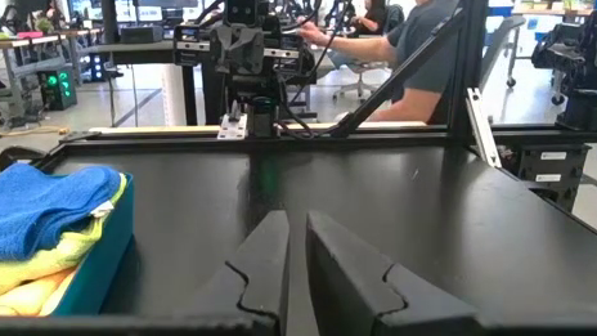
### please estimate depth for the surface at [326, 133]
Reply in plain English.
Relative to the camera, the surface at [326, 133] sits at a depth of 31.3 in.

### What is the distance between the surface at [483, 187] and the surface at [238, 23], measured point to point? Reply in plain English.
The actual distance between the surface at [483, 187] and the surface at [238, 23] is close to 16.3 in.

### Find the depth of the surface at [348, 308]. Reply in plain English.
Relative to the camera, the surface at [348, 308] sits at a depth of 2.9 in.

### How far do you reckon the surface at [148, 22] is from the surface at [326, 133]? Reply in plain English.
The vector from the surface at [148, 22] to the surface at [326, 133] has a length of 36.7 in.

